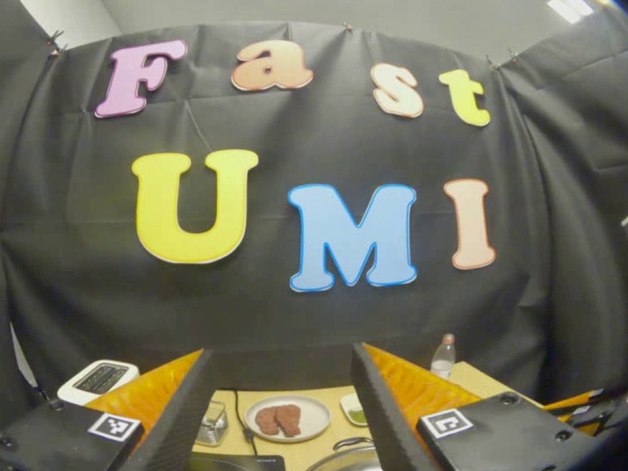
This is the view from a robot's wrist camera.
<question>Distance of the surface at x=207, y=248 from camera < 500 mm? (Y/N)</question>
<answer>N</answer>
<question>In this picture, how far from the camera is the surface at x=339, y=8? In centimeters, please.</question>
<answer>166.6 cm</answer>
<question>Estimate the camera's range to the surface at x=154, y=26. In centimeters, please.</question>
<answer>169.6 cm</answer>
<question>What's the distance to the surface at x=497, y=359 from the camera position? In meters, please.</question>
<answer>0.884 m</answer>
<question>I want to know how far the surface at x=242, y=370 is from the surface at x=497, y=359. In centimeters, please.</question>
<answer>96.5 cm</answer>
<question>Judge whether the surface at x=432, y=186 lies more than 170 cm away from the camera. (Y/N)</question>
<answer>N</answer>
